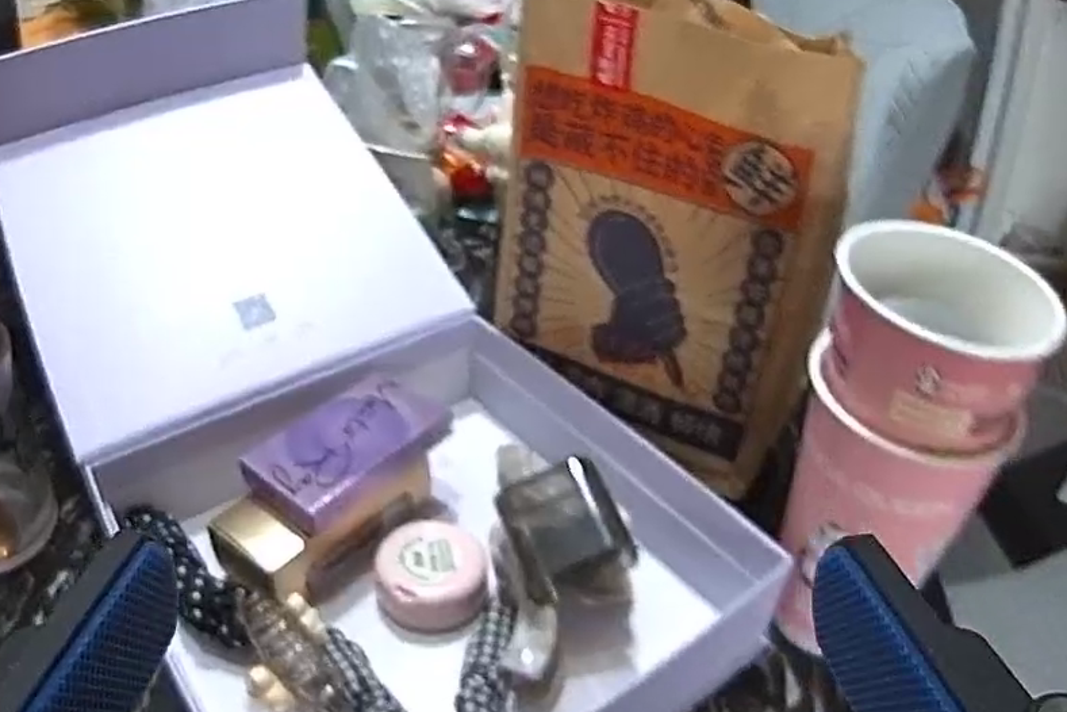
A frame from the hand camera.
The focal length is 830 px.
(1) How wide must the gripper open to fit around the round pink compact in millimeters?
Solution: 47 mm.
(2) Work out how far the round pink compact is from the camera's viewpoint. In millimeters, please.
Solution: 345 mm.
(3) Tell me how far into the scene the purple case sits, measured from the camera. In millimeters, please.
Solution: 350 mm.
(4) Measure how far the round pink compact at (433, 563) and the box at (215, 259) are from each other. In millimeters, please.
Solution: 196 mm.
